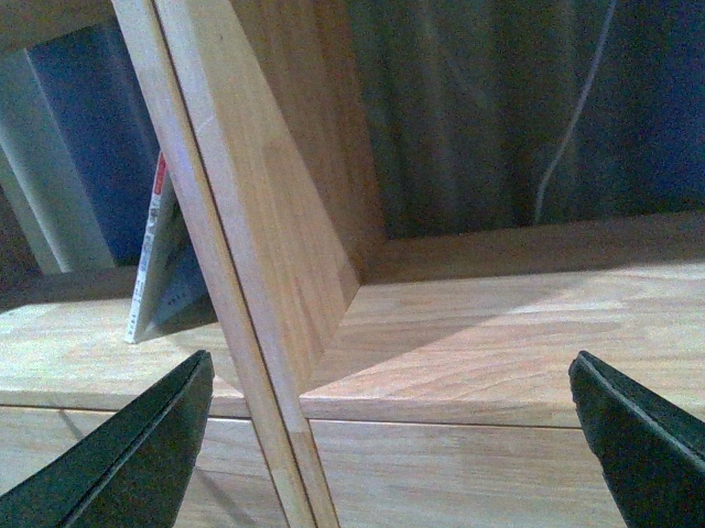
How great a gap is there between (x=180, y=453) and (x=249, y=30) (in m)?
0.28

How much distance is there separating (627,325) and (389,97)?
15.86 inches

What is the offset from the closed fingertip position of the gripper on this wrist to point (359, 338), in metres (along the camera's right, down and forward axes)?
(-0.002, 0.037, 0.275)

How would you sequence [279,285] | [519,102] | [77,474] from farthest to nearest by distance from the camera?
1. [519,102]
2. [279,285]
3. [77,474]

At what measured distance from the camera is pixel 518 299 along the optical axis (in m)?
0.39

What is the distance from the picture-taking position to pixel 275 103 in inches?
12.16

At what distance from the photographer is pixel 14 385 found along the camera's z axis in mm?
397

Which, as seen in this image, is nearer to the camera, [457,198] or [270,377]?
[270,377]

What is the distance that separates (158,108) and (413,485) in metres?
0.30

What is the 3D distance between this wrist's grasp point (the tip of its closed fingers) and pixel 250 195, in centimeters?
19.2

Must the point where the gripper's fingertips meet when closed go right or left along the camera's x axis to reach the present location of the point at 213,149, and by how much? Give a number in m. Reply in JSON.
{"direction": "left", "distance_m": 0.086}

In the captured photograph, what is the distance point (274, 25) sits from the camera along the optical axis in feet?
1.04

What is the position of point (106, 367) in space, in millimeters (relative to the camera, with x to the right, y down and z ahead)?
(-228, 92, 403)

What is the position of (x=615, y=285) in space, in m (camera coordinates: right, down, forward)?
(0.230, 0.014, 0.381)

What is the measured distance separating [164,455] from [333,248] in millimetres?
323

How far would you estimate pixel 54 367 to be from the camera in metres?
0.42

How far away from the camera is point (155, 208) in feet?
1.21

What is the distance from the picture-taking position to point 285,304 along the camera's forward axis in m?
0.30

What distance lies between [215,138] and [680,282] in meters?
0.38

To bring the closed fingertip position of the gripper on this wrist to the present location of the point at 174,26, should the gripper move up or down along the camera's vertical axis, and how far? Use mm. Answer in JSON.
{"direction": "up", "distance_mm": 148}

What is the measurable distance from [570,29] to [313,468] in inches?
21.32

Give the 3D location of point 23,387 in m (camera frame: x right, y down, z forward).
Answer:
(-0.296, 0.107, 0.390)

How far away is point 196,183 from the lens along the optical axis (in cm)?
25.1

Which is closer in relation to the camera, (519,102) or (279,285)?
(279,285)

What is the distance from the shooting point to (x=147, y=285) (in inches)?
16.69

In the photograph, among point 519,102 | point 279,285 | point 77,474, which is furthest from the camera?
point 519,102

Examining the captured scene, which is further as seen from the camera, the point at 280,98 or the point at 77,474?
the point at 280,98
